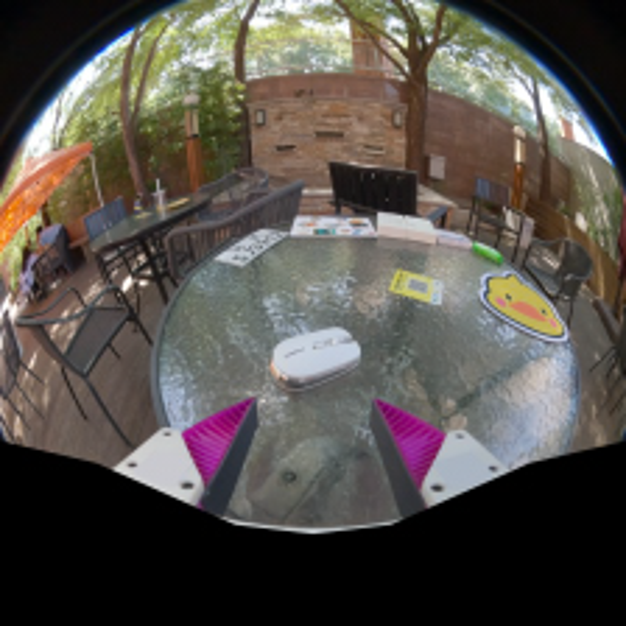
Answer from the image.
max dimension of the small white mouse (centimeters) = 9
the small white mouse physical width (centimeters) = 5
camera depth of the small white mouse (centimeters) = 24
